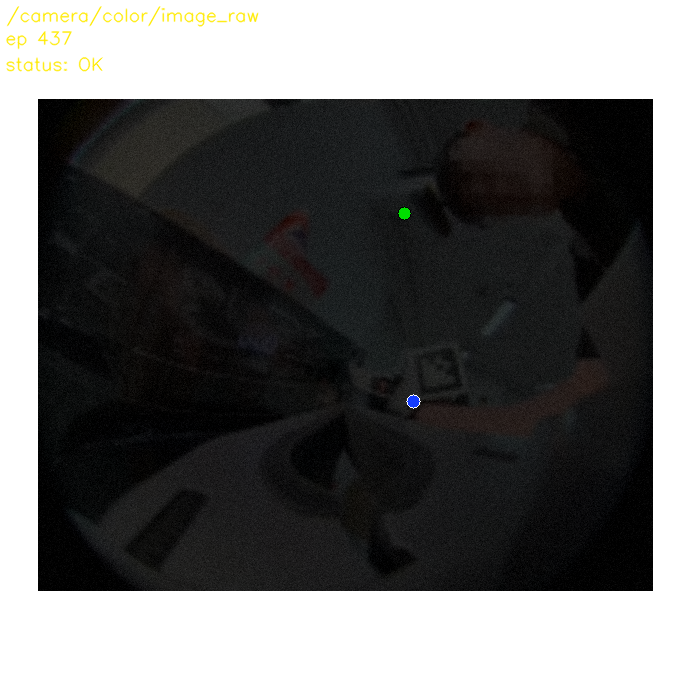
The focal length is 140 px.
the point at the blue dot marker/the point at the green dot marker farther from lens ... The point at the green dot marker.
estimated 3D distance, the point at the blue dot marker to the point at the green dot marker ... 209.1 cm.
